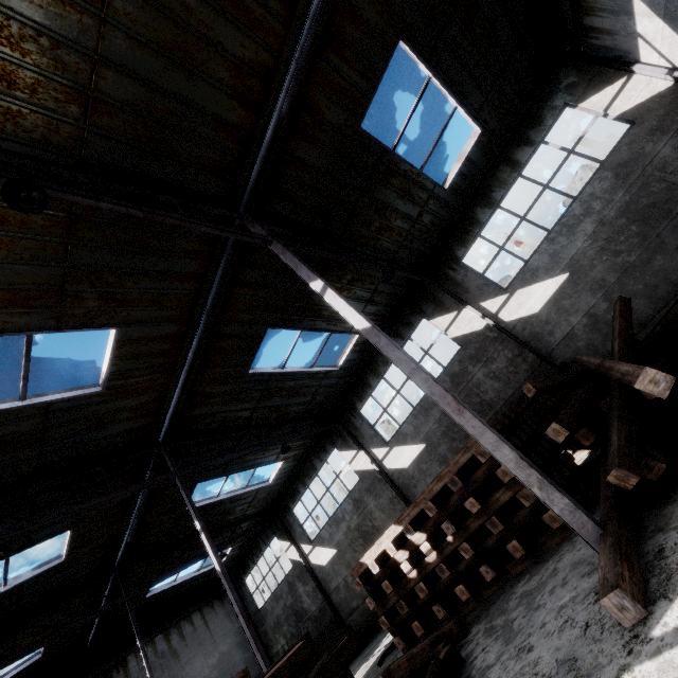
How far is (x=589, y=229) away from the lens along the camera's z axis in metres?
10.2

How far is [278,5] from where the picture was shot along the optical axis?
5930 mm

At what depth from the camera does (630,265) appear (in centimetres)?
959

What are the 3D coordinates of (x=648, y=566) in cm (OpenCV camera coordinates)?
(290, 213, 317)

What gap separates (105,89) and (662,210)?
12.9 m

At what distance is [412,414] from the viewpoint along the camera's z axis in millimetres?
14148

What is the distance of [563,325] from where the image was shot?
10.7 meters

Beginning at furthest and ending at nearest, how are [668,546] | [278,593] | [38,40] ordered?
[278,593]
[38,40]
[668,546]

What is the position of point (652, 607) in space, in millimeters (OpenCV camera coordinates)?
(2505, 2149, 2713)

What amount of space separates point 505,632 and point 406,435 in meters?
9.89

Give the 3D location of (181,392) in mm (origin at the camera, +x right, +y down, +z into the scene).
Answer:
(-4710, 1602, 10148)

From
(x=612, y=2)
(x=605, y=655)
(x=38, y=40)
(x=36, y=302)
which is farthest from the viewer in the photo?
(x=612, y=2)

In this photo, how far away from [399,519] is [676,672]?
19.0ft

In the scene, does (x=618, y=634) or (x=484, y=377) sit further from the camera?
(x=484, y=377)

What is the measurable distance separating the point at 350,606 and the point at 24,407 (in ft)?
54.5

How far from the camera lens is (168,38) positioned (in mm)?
5195

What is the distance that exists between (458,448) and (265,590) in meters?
53.3

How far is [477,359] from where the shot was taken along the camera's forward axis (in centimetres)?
1240

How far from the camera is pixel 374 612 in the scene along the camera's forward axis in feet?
51.5

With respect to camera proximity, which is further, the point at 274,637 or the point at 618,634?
the point at 274,637

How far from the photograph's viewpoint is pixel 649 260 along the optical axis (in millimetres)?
9336

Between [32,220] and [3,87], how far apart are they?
1.80 m

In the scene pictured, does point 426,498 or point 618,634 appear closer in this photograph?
point 618,634
